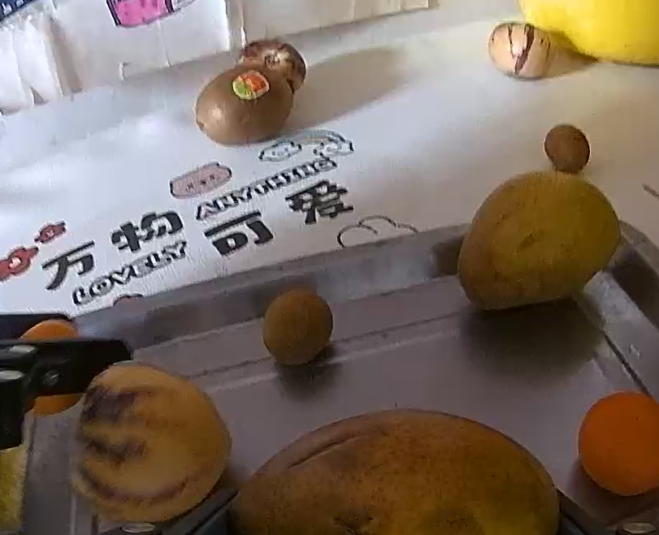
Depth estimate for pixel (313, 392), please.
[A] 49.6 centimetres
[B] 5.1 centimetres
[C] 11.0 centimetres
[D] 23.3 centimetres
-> [D]
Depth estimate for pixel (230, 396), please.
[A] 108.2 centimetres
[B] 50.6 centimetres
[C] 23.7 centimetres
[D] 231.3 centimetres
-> [C]
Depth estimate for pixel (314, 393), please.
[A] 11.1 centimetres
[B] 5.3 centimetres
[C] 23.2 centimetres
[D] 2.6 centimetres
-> [C]
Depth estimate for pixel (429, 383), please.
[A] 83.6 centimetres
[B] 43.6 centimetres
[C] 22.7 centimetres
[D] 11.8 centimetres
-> [C]
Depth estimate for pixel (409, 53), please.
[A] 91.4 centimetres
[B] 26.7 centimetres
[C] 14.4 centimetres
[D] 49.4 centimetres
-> [D]
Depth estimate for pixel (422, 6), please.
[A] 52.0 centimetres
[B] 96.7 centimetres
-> [A]
